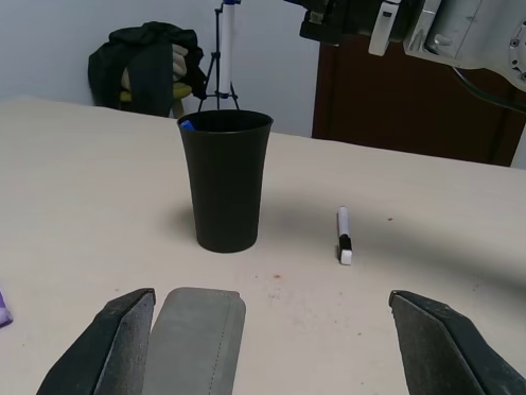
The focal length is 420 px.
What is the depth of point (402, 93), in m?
1.972
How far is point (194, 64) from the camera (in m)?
1.692
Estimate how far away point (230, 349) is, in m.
0.257
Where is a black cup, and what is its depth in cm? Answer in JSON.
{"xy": [224, 140], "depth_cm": 32.4}
